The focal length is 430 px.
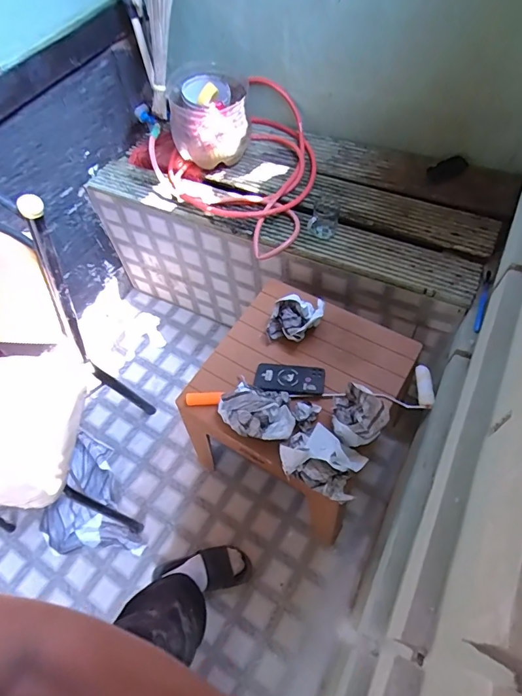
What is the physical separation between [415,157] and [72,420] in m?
1.177

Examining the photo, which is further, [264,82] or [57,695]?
[264,82]

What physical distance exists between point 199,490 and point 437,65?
141.6 cm

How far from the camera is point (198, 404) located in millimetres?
1062

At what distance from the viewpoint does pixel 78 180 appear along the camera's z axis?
1.404 metres

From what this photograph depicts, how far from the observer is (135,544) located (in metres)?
1.327

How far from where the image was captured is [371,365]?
1.101m

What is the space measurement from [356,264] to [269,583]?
951 mm

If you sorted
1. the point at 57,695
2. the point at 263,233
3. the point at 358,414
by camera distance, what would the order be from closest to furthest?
1. the point at 57,695
2. the point at 358,414
3. the point at 263,233

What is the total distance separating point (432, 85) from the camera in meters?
1.194

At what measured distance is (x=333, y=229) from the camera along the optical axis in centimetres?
120.2

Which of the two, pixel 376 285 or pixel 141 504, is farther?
pixel 141 504

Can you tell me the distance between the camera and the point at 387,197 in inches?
49.57

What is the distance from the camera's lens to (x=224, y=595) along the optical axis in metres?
1.258

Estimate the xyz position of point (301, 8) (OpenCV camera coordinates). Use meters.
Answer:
(0.102, -0.862, 1.104)

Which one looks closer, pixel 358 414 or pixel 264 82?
pixel 358 414

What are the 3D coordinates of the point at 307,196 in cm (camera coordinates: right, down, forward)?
(13.5, -44.3, 127.2)

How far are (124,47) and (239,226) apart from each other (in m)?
0.626

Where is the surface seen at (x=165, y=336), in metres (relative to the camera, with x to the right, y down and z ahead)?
(-0.389, -0.047, 1.775)

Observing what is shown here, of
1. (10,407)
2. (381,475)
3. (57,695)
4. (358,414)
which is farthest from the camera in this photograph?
(381,475)

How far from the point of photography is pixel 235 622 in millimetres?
1231

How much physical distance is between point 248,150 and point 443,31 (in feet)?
1.972

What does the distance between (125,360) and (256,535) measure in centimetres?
83.3
